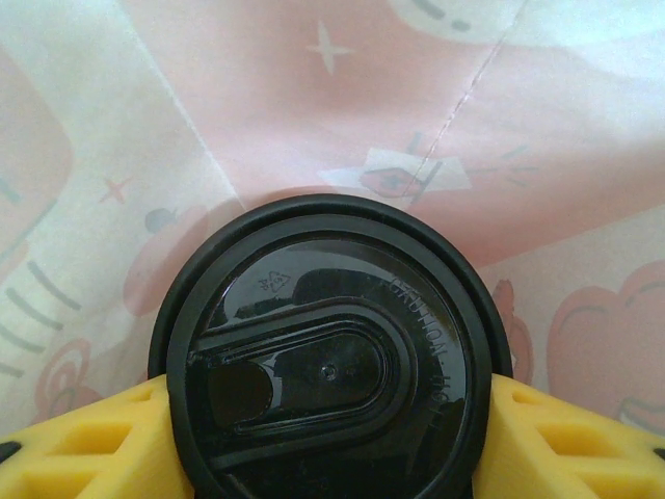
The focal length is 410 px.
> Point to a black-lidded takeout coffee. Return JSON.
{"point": [326, 365]}
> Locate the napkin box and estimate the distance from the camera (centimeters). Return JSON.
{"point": null, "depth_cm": null}
